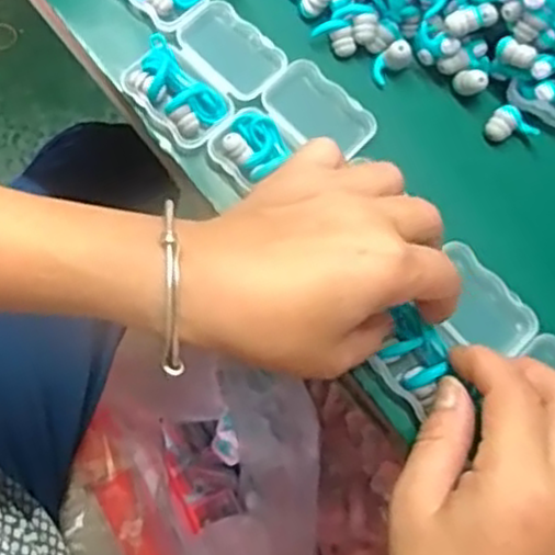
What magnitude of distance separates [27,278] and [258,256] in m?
0.087

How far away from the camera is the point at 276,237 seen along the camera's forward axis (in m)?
0.303

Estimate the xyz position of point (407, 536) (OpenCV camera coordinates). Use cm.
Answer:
(4.6, 9.4, 32.1)

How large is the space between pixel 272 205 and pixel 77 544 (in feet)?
1.099

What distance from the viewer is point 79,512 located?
553 millimetres

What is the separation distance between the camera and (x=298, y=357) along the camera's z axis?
0.305m

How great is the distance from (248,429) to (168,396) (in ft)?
0.341

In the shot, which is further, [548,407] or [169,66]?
[169,66]

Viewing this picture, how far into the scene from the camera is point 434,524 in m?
0.316

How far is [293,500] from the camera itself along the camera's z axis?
3.033 feet

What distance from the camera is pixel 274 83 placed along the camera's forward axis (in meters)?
0.397

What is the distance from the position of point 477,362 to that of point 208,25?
0.213 meters

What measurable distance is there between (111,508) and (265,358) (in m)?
0.328

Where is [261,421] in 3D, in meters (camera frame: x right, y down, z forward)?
(-0.023, 0.156, 0.916)

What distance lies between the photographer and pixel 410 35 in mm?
417

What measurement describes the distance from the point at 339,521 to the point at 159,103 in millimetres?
745

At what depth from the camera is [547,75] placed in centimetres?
41.0

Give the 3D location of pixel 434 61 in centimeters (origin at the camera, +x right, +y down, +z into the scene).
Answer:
(8.3, -11.6, 41.5)

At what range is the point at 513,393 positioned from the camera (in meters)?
0.325
